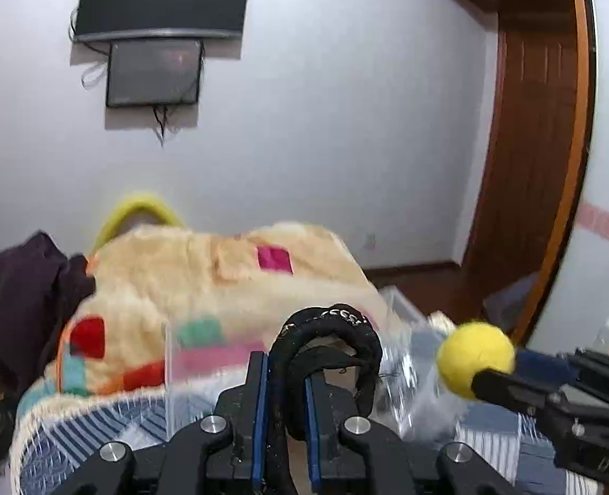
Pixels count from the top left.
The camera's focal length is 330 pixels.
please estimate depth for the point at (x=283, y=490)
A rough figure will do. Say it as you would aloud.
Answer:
Eighty-eight millimetres
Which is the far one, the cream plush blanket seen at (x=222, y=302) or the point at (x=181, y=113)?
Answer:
The point at (x=181, y=113)
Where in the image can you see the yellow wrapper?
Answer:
No yellow wrapper in this image
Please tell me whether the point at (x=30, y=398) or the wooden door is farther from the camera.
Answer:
The wooden door
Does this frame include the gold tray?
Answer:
No
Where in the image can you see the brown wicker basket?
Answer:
No brown wicker basket in this image
